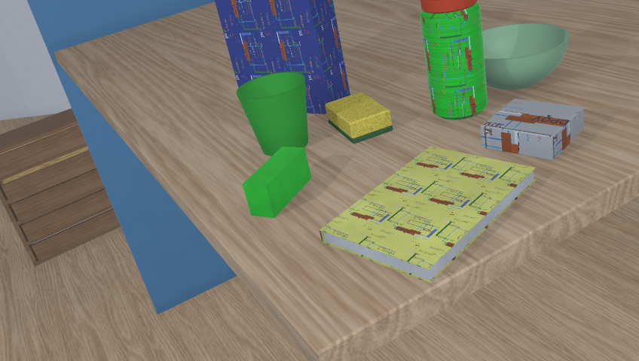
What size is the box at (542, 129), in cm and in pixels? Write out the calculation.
True size ≈ 9.7 cm
Edge pixels: (485, 123), (577, 134)
Size in pixels = √((577 - 485)² + (134 - 123)²) = 93 px
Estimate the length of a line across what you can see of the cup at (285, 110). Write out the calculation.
True size ≈ 7.2 cm
Edge pixels: (249, 120), (306, 105)
Size in pixels = √((306 - 249)² + (120 - 105)²) = 59 px
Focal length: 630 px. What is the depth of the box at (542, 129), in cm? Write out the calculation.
Depth = focal length × true size / size in pixels = 630 × 9.7 / 93 = 65.7 cm
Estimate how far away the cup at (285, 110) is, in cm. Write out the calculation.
Depth = focal length × true size / size in pixels = 630 × 7.2 / 59 = 76.9 cm
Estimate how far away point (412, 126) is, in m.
0.79
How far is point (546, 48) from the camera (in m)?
0.86
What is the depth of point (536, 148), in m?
0.66
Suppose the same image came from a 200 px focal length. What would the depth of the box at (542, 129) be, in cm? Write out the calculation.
Depth = focal length × true size / size in pixels = 200 × 9.7 / 93 = 20.9 cm
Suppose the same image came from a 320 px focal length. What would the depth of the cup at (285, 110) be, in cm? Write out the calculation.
Depth = focal length × true size / size in pixels = 320 × 7.2 / 59 = 39.1 cm
